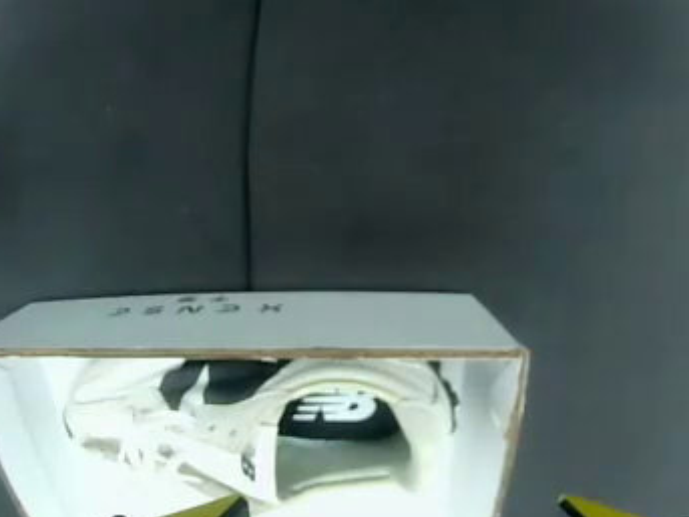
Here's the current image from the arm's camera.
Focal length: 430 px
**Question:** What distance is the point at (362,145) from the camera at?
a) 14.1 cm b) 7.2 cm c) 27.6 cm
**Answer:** c

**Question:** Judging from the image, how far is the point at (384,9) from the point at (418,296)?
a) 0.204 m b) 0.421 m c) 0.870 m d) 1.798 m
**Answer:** a

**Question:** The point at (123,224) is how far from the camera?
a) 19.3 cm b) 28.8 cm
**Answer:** b

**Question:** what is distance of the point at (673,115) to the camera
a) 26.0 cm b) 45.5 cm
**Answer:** a

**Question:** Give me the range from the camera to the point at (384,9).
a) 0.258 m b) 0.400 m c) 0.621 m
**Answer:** a

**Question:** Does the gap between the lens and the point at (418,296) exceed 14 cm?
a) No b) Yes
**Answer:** b

